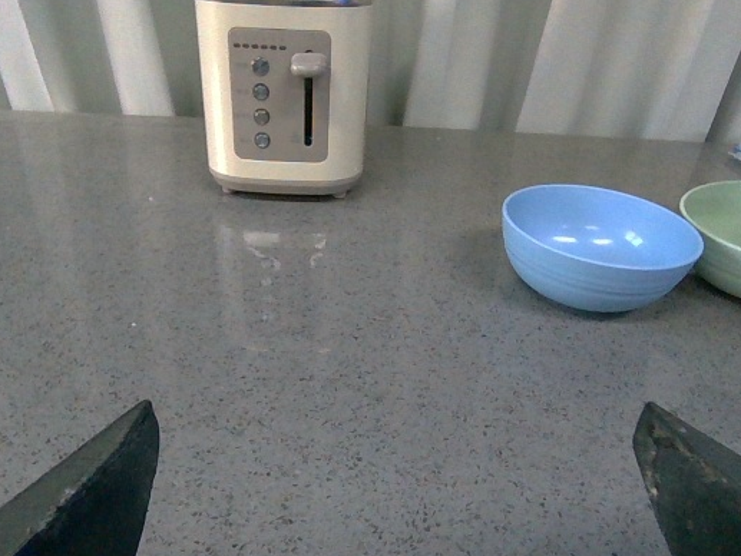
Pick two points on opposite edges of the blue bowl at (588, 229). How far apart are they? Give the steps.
Physical size ≈ 11.5 cm
Edge pixels: (503, 226), (685, 272)
Apparent size = √((685 - 503)² + (272 - 226)²) = 188 px
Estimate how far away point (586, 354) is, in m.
0.361
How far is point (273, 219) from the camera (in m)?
0.520
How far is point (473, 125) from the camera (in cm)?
78.5
